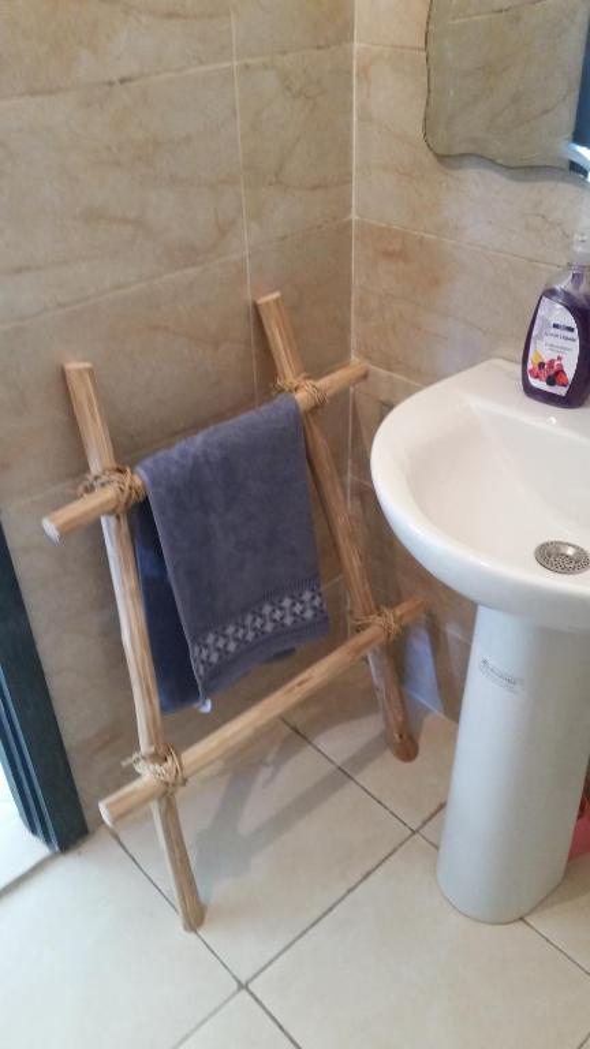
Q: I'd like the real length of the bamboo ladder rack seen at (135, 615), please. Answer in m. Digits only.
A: 0.91
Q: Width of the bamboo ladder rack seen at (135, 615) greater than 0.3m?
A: yes
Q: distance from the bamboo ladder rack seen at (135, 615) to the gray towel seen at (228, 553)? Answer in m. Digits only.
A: 0.17
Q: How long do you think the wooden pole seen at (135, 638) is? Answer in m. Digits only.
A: 0.78
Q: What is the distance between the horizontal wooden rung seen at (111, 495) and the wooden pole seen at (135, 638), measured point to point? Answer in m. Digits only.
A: 0.21
